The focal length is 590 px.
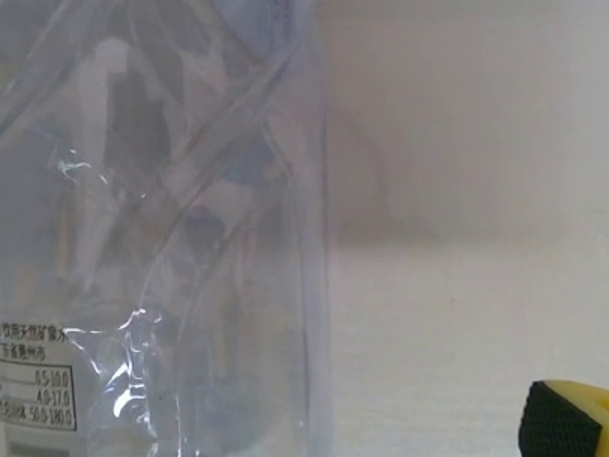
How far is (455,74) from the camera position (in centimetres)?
11.9

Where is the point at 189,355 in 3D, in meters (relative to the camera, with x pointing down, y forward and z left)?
(0.025, 0.114, 0.022)

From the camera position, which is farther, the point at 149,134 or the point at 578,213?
the point at 578,213

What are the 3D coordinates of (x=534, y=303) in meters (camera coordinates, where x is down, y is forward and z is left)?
(0.015, 0.130, -0.048)

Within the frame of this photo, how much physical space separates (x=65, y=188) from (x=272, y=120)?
0.041m

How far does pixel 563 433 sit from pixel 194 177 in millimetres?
72

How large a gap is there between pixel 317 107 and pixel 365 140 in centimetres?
1.2

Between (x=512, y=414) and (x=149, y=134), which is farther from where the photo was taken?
(x=512, y=414)

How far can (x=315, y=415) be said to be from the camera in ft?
0.418

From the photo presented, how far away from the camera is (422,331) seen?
0.419ft

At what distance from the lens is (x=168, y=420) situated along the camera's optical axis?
112mm

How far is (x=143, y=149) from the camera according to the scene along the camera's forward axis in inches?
4.19

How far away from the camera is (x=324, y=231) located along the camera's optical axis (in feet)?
0.396

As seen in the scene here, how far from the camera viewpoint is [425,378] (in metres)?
0.130

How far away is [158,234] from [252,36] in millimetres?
42

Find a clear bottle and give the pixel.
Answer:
(134, 207)

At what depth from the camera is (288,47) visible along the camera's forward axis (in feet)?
0.371
